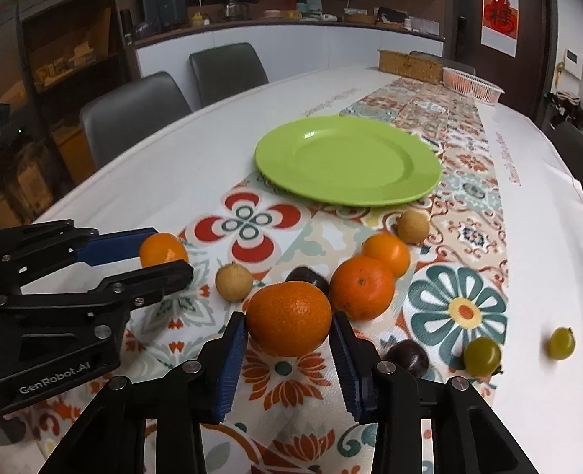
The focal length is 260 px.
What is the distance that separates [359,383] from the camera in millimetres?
67

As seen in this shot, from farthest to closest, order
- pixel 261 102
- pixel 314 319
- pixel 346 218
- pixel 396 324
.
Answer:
pixel 261 102 → pixel 346 218 → pixel 396 324 → pixel 314 319

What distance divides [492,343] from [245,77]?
1247 millimetres

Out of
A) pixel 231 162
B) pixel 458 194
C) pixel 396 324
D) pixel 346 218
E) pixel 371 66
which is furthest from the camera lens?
pixel 371 66

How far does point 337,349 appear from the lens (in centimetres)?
9.2

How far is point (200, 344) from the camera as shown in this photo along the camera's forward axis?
0.15 m

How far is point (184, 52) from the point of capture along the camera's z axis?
0.80 meters

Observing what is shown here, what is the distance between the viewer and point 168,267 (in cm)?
12.2

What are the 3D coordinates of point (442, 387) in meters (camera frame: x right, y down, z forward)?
(0.050, 0.049, 0.063)

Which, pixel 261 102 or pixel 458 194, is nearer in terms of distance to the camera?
pixel 458 194

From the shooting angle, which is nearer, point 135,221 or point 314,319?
point 314,319

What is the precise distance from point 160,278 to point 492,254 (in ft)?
0.87

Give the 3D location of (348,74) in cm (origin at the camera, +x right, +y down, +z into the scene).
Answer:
(19.5, -56.0, 75.0)

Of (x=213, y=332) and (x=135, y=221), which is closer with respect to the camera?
(x=213, y=332)

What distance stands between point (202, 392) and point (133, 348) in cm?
12.5

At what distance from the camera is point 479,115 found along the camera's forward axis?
512 mm

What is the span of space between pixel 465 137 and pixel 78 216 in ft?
2.16

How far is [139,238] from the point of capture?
5.63 inches

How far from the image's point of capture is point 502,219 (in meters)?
0.22

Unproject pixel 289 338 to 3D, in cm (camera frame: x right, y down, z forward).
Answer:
(-0.1, 4.1, 9.9)

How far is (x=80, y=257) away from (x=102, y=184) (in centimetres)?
29.0

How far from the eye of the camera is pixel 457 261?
0.19 meters

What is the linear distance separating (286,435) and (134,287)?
11.1 centimetres
